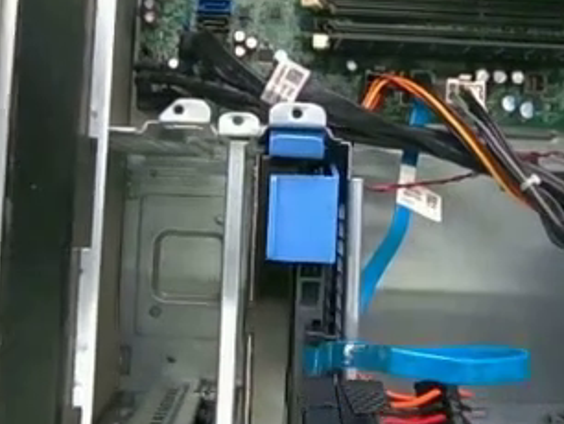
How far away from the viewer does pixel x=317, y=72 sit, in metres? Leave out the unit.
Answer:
0.361
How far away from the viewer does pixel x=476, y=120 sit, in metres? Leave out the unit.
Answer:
0.319
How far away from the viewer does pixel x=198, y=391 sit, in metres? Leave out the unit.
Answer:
0.354
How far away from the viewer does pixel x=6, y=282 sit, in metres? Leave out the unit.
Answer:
0.205
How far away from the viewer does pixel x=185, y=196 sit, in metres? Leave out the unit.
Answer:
0.376
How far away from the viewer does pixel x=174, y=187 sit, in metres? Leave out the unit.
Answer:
0.375
